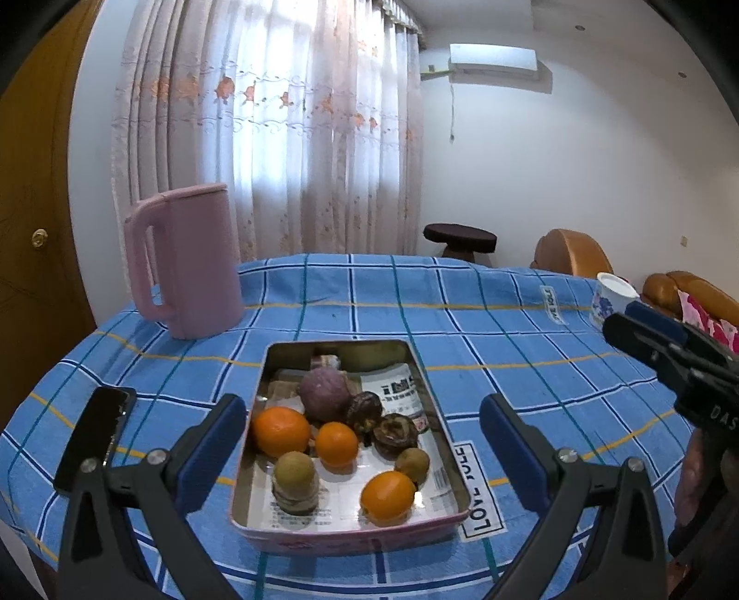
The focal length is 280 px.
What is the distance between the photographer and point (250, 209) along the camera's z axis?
1.078 m

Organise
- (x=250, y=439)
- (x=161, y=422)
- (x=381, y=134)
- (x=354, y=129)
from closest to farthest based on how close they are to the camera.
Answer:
(x=250, y=439)
(x=161, y=422)
(x=354, y=129)
(x=381, y=134)

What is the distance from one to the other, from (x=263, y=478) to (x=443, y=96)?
2.930 meters

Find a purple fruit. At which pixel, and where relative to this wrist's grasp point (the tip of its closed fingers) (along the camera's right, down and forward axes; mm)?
[323, 394], offset (-32, 31, 97)

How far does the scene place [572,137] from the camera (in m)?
1.554

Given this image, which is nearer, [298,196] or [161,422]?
[161,422]

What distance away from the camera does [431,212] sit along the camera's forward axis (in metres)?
2.517

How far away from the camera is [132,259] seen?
25.0 centimetres

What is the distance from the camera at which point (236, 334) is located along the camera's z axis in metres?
0.376

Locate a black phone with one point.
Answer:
(94, 443)

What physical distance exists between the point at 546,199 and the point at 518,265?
68.2 centimetres

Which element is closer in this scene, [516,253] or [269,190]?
[269,190]

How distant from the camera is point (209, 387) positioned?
10.80 inches

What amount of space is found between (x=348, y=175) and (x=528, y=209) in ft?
5.442

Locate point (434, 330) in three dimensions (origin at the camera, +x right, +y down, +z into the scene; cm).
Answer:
(10.7, 2.2, 40.4)

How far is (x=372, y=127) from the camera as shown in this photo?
1.617 m

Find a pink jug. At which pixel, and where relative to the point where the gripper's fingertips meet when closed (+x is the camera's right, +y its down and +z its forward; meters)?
(189, 258), offset (-0.229, -0.112, 0.191)

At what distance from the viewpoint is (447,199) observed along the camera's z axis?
94.68 inches

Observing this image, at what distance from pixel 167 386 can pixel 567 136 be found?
2915mm

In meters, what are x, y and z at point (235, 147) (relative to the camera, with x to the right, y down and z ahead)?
(-0.498, -0.668, 0.894)

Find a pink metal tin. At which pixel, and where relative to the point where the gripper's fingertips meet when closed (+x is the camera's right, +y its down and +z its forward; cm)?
[350, 535], offset (-0.6, 8.6, -1.0)
